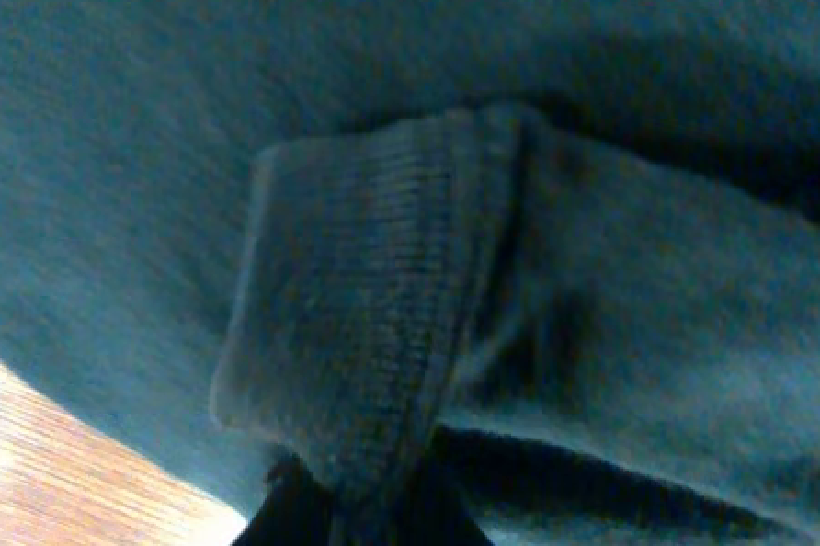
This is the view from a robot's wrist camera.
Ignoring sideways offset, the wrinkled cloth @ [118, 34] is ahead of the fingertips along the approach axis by 0.047 m.
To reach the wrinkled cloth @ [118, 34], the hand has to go left.
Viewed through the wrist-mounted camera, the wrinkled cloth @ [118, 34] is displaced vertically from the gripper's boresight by 0.055 m up.
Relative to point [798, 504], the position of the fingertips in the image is higher.
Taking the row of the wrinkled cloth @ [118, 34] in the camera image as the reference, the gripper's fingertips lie below it.
